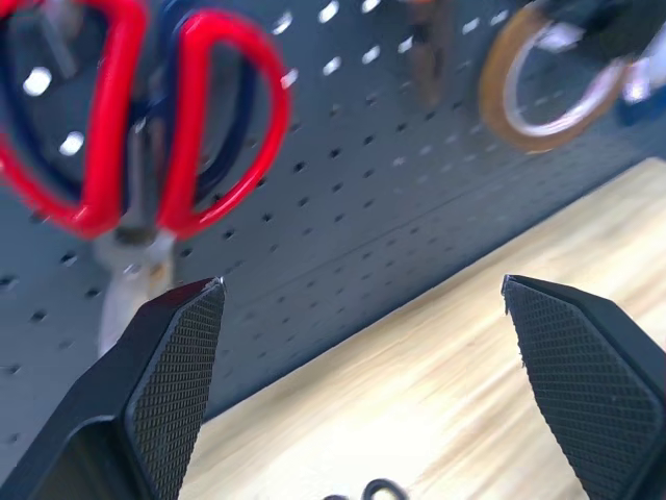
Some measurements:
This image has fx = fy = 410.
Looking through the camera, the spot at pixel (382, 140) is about 23.1 cm away.
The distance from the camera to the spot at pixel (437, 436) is 29.8 cm.
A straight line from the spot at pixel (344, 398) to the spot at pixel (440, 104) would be 22.3 cm long.
